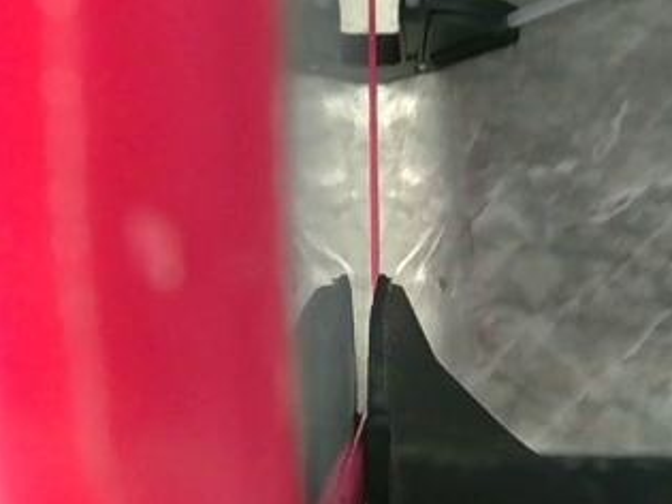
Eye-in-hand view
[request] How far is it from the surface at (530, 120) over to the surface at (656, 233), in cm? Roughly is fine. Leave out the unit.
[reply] 6
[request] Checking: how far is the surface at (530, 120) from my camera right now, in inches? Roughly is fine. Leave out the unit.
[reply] 11
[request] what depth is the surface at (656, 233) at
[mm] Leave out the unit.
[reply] 235
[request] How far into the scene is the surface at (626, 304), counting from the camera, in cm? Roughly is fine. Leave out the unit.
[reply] 24
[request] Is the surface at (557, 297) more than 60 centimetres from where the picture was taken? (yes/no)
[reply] no
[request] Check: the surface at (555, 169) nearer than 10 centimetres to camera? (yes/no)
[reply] no
